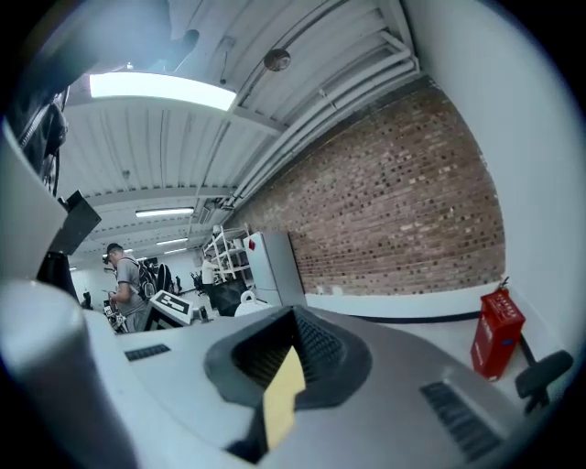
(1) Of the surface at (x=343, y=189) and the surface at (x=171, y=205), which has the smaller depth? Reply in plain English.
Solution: Checking the surface at (x=343, y=189) against the surface at (x=171, y=205), the one with less depth is the surface at (x=343, y=189).
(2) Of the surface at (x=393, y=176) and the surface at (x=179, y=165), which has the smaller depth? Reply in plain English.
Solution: Checking the surface at (x=393, y=176) against the surface at (x=179, y=165), the one with less depth is the surface at (x=393, y=176).
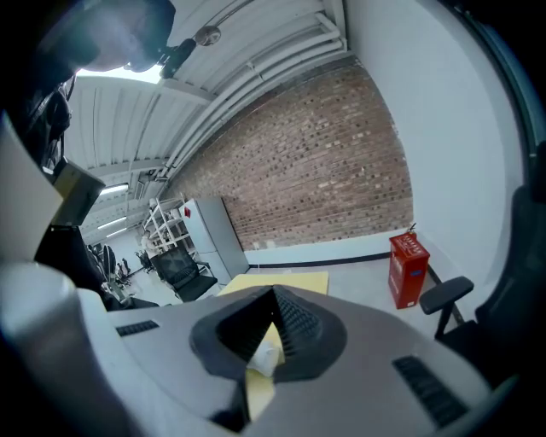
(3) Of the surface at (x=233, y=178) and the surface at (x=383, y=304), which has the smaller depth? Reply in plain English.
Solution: Checking the surface at (x=233, y=178) against the surface at (x=383, y=304), the one with less depth is the surface at (x=383, y=304).
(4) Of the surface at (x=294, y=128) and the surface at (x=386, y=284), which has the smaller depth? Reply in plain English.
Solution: Checking the surface at (x=294, y=128) against the surface at (x=386, y=284), the one with less depth is the surface at (x=386, y=284).
